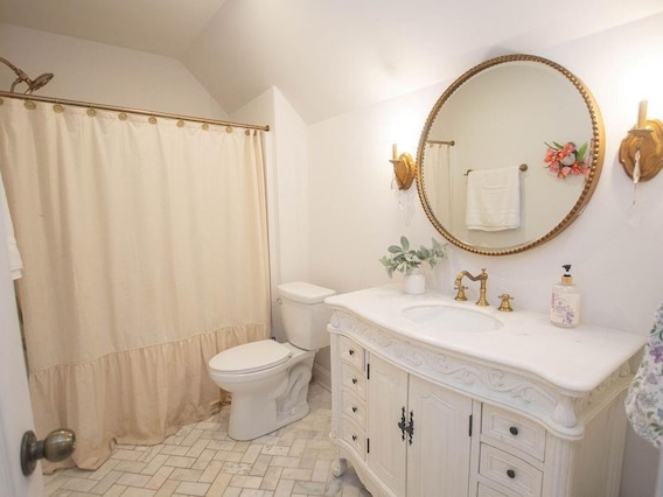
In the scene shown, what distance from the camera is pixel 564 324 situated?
116 cm

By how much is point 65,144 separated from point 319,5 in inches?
59.6

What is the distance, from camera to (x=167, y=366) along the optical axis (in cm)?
206

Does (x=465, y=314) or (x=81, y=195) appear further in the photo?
(x=81, y=195)

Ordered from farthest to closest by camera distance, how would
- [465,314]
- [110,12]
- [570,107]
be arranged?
1. [110,12]
2. [465,314]
3. [570,107]

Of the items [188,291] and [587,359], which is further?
[188,291]

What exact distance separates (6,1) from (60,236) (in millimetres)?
1472

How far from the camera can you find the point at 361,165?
6.86ft

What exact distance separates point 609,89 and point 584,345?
874 mm

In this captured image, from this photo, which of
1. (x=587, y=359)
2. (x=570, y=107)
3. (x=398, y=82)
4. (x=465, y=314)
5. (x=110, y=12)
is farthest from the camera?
(x=110, y=12)

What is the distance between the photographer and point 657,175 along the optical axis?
3.40 feet

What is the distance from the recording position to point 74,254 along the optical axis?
1754 millimetres

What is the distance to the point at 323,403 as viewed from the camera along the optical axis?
7.66 ft

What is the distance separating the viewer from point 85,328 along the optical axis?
180 cm

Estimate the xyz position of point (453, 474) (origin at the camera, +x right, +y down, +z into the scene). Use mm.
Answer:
(412, 763, 1099)

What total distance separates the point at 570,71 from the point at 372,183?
107 cm

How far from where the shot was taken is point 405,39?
152cm

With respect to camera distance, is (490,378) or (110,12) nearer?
(490,378)

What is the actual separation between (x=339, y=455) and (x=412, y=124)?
1.79 metres

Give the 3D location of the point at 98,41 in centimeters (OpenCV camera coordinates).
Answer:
(-171, -152, 237)

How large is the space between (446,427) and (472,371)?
25 centimetres

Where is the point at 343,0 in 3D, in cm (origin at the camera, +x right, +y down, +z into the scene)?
(6, -117, 153)

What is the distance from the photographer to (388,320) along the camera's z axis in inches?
50.6
